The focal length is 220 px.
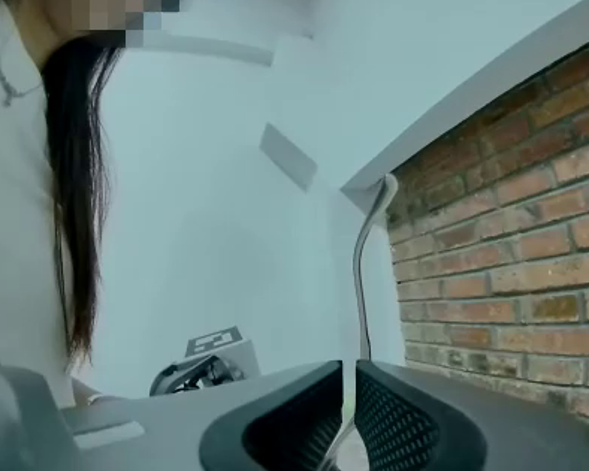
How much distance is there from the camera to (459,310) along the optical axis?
40.4 centimetres

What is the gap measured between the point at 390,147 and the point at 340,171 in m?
0.203

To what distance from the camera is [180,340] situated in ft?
1.847

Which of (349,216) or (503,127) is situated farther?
(349,216)

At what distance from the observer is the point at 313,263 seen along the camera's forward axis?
661mm

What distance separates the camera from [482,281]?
0.357 meters

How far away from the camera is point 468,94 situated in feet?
0.981

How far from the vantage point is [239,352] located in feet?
0.587

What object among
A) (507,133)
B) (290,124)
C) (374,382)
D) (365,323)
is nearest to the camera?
(374,382)

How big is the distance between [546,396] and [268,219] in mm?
794

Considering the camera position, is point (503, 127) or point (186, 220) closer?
point (503, 127)

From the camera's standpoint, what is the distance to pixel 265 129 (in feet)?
2.405

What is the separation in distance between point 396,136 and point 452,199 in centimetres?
20.1

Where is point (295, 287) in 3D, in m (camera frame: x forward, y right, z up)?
(0.638, -0.001, -0.148)

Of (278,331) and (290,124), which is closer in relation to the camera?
(278,331)

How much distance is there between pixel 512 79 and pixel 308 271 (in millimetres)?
661

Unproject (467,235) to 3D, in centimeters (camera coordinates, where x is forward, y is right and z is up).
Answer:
(40.4, 37.8, 0.6)

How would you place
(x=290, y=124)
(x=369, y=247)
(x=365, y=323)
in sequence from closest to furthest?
(x=365, y=323) < (x=369, y=247) < (x=290, y=124)

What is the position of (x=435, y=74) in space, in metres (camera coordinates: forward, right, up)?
(0.321, 0.243, 0.314)

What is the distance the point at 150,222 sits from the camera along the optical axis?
0.637 m

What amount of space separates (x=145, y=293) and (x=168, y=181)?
12.90 inches

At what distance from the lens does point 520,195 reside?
0.936ft

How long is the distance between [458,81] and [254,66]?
0.853 metres
